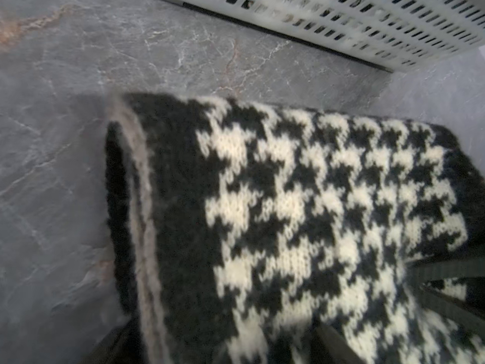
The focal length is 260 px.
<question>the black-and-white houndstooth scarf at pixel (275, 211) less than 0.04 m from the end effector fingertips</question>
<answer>no</answer>
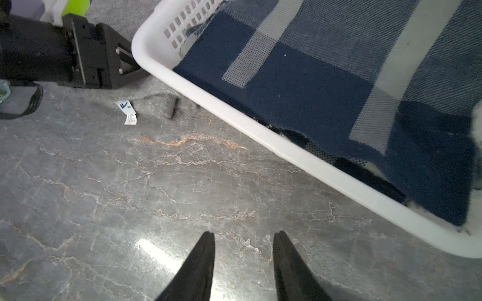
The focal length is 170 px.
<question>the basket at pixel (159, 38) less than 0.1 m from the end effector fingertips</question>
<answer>no</answer>
